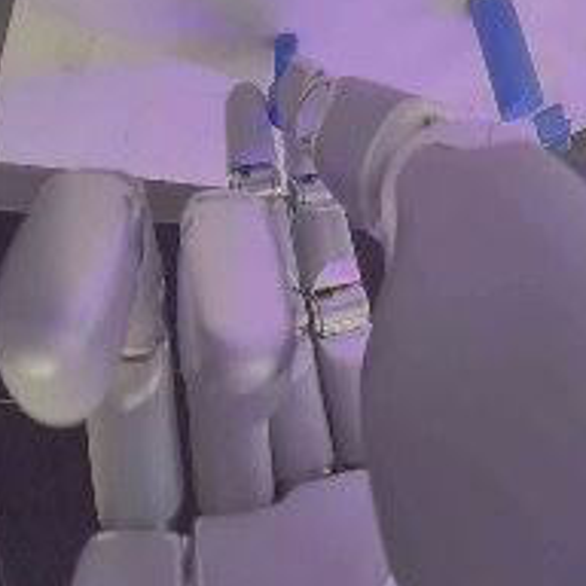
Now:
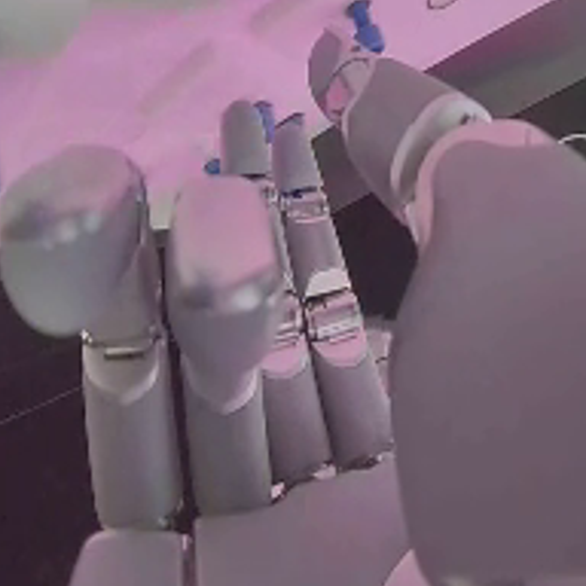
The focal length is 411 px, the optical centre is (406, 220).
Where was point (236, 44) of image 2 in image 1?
[580, 53]
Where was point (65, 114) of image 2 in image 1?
[445, 78]
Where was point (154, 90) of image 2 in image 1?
hidden
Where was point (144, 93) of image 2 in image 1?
hidden
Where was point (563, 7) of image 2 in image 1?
out of view
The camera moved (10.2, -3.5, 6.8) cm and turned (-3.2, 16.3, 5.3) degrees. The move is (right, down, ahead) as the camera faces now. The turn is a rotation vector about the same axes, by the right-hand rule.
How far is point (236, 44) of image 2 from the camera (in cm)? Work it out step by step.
Same point in image 1: (580, 53)
Lens distortion: too large to triangulate
Depth ≈ 16.5 cm
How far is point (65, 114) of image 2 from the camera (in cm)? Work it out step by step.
Same point in image 1: (445, 78)
Lens distortion: too large to triangulate
Depth ≈ 14.0 cm
